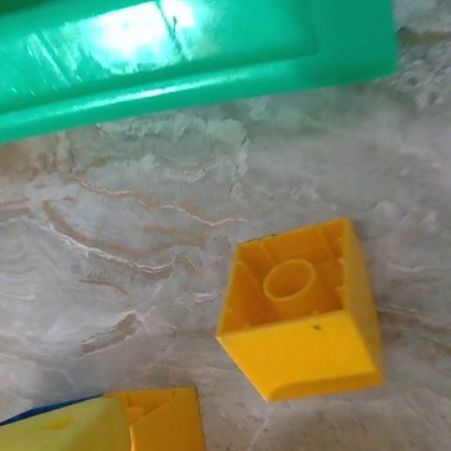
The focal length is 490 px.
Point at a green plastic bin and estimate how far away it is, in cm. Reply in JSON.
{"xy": [26, 35], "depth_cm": 10.5}
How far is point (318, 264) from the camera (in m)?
0.12
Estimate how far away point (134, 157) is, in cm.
15.1
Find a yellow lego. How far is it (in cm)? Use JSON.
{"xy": [297, 324], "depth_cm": 10.3}
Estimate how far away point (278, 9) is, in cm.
9.4
